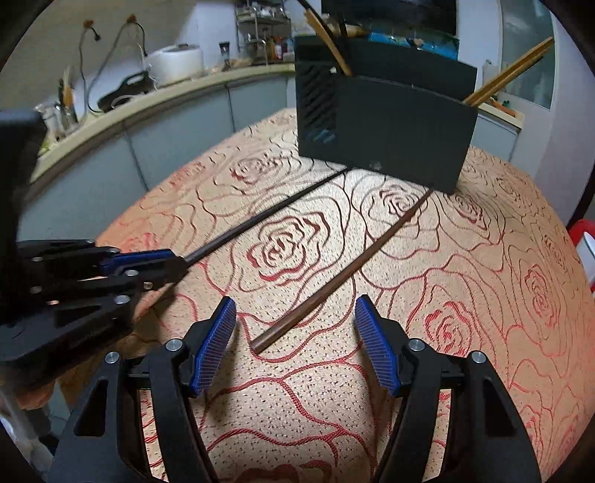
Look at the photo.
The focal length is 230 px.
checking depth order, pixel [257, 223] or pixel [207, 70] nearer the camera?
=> pixel [257, 223]
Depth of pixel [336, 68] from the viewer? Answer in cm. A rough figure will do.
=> approximately 19 cm
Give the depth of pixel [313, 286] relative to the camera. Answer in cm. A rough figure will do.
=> approximately 15 cm
